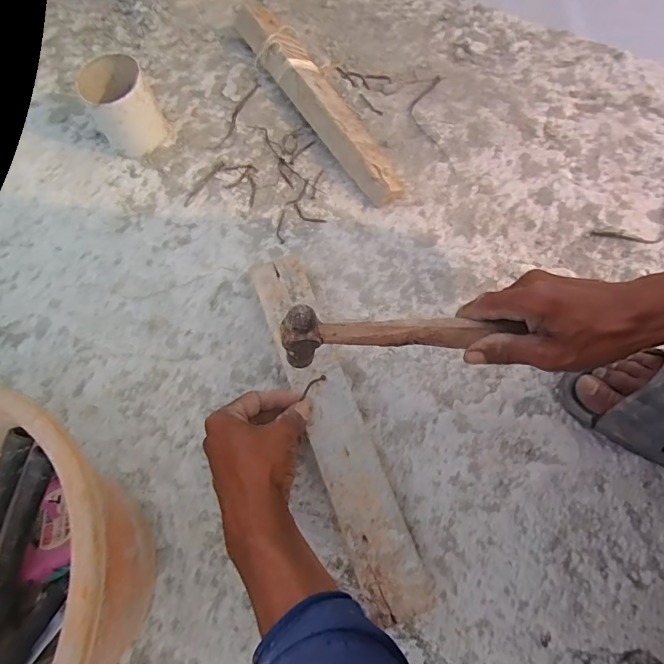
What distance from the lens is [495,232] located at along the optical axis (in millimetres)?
535

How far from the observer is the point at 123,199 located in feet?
1.818

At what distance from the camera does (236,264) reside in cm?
52.0

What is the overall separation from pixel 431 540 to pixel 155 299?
386mm

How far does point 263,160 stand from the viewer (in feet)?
1.885

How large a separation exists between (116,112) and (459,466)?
1.762ft

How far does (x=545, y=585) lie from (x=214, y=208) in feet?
1.728

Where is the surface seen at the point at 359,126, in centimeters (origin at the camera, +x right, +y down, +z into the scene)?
(3.5, -26.2, 57.0)

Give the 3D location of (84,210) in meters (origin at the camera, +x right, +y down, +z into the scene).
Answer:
(-0.303, -0.149, 0.549)

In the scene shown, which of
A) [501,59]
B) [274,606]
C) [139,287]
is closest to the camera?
[274,606]

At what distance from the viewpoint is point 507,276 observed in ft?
1.662

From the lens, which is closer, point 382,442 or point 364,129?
point 382,442

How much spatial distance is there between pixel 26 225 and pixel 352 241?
39.7 centimetres

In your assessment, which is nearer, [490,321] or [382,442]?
[490,321]

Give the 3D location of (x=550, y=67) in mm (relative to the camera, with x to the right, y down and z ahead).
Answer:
(306, -370, 627)

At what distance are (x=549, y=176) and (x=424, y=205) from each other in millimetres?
162

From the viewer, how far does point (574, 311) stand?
306 millimetres

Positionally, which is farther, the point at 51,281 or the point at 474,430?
the point at 51,281

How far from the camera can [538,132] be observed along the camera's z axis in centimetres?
57.8

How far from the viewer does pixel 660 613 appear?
1.305ft

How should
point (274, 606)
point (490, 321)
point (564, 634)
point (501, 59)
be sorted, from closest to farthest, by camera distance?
point (274, 606) < point (490, 321) < point (564, 634) < point (501, 59)

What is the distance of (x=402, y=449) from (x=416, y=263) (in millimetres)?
213

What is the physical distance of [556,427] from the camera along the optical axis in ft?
1.473
